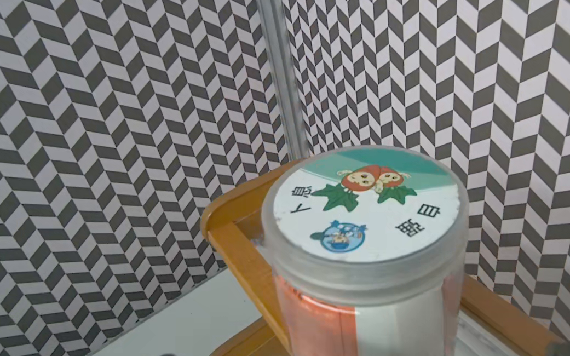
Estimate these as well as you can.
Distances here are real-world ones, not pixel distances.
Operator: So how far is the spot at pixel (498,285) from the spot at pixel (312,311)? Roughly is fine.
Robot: Just about 17 inches.
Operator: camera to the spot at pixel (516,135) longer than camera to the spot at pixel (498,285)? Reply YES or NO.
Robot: NO.
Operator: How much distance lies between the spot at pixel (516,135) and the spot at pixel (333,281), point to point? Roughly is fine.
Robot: approx 13 inches
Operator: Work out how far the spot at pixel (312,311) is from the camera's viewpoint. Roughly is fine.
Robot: Estimated at 5 inches.
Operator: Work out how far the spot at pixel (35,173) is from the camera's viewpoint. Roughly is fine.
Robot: Approximately 22 inches.
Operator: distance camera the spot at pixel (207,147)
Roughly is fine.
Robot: Around 26 inches.
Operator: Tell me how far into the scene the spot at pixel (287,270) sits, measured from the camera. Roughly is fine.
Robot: 5 inches from the camera.
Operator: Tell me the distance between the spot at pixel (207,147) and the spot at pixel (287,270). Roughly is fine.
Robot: I'd say 22 inches.
